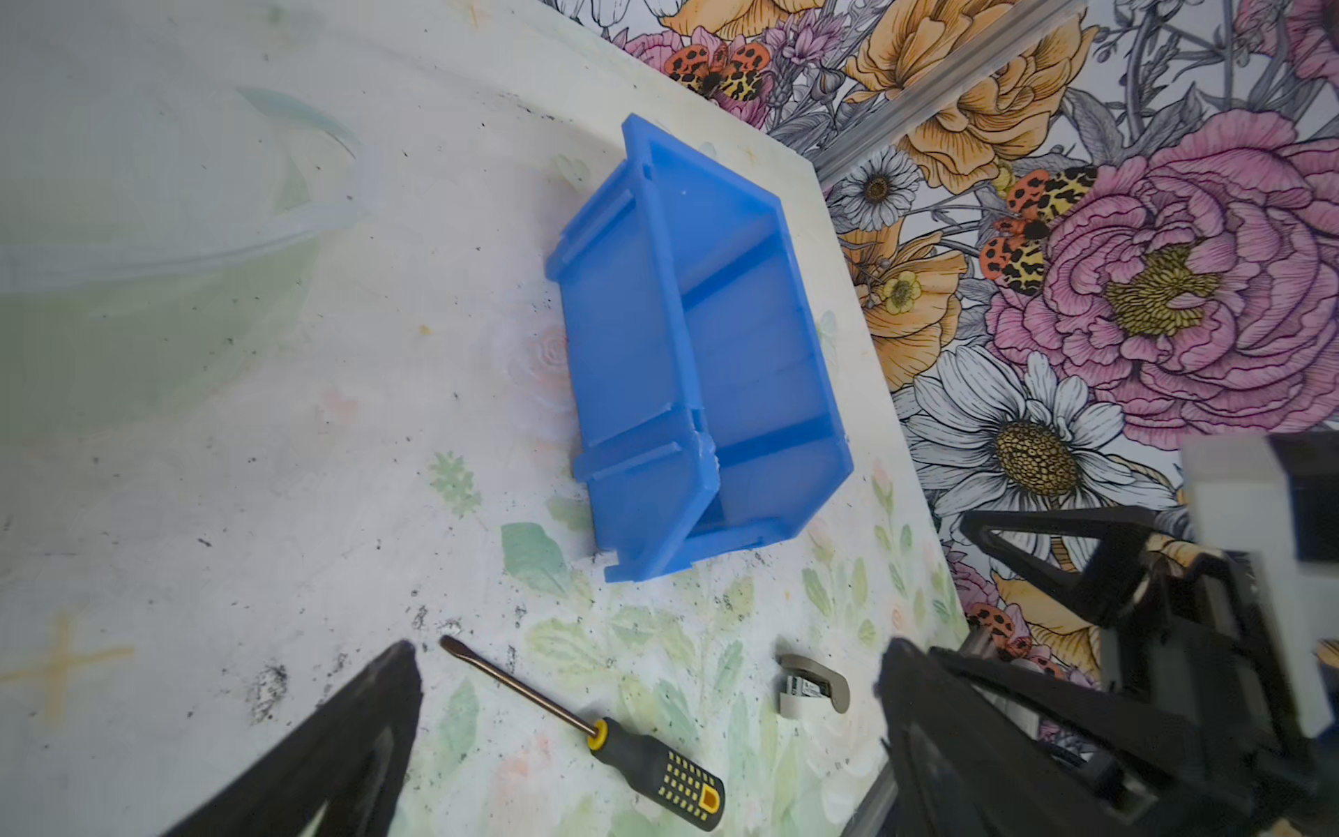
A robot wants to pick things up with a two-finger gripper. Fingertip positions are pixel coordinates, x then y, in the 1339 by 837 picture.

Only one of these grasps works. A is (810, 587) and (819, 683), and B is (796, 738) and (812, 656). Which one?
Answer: B

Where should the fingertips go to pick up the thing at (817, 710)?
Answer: [[803, 736], [805, 651]]

